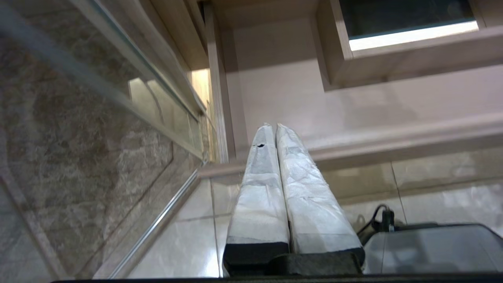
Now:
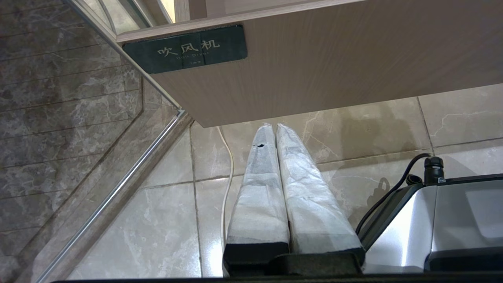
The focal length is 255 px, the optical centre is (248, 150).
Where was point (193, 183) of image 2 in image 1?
[213, 218]
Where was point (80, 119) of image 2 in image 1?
[123, 165]
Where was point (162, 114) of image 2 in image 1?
[189, 163]
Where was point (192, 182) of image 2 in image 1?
[212, 217]
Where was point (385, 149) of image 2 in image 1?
[362, 191]
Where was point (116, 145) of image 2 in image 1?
[152, 187]
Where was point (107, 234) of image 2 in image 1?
[146, 258]
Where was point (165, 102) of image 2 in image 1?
[191, 154]
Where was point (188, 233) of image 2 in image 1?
[210, 257]
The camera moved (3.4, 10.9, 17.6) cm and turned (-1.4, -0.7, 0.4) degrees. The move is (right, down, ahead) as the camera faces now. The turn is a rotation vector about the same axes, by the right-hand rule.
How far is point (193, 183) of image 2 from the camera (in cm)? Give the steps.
Same point in image 1: (213, 218)
Lens distortion: small
Corrected for the turn = (213, 218) rotated by (1.4, 0.7, -0.4) degrees = (217, 211)
Parallax in y = 211 − 183 = 28 px
Pixels from centre = 211 − 150 = 61 px
Depth = (focal length × move down − pixels from centre × move ahead) ÷ parallax = (255 × 10.9 − 61 × 17.6) ÷ 28 = (2779.5 − 1073.6) ÷ 28 = 1705.9 ÷ 28 = 60.9 cm
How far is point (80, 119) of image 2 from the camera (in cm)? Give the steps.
Same point in image 1: (123, 165)
Lens distortion: small
Corrected for the turn = (123, 165) rotated by (1.4, 0.7, -0.4) degrees = (127, 160)
Parallax in x = 127 − 80 = 47 px
Pixels from centre = 127 − 248 = -121 px
Depth = (focal length × move right − pixels from centre × move ahead) ÷ parallax = (255 × 3.4 − (-121) × 17.6) ÷ 47 = (867 − (-2129.6)) ÷ 47 = 2996.6 ÷ 47 = 63.8 cm
